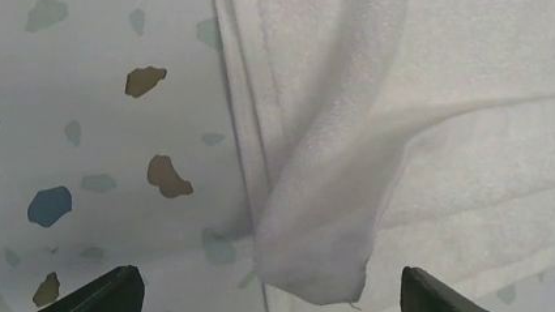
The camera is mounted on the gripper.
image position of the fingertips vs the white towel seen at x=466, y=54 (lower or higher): lower
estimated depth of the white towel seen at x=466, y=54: 22.0 centimeters
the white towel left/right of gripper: right
